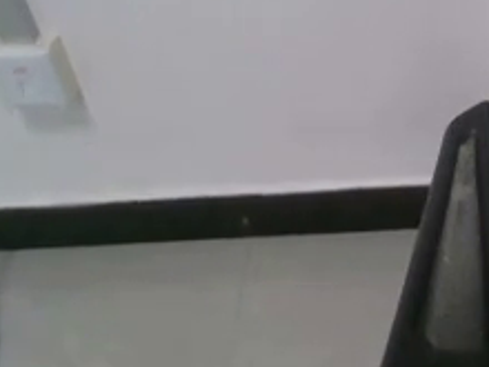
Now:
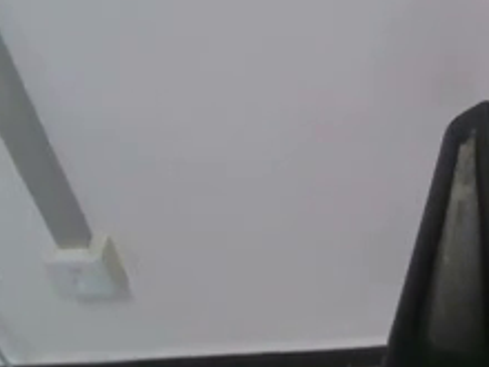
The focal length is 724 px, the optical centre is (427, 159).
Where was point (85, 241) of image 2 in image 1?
[31, 37]
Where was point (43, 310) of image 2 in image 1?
out of view
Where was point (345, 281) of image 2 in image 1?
[325, 99]
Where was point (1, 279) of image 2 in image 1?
out of view
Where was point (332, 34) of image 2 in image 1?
out of view
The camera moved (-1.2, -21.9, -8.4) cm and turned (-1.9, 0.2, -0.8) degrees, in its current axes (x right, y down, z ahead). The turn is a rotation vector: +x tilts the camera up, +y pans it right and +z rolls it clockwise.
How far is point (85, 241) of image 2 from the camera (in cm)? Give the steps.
In image 1: (31, 37)
Lens distortion: small
With the camera's turn undone = (31, 37) rotated by (1.9, -0.2, 0.8) degrees = (27, 6)
Disparity in y = 6 − 241 = -235 px
Pixels from centre = 6 − 159 = -153 px
Depth = (focal length × move down − pixels from centre × move ahead) ÷ disparity = (724 × (-21.9) − (-153) × (-8.4)) ÷ (-235) = (-15855.6 − 1285.2) ÷ (-235) = -17140.8 ÷ (-235) = 72.9 cm
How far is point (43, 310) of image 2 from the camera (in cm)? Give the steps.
In image 1: out of view, so can't triangulate
Depth by eye ≈ 79.8 cm
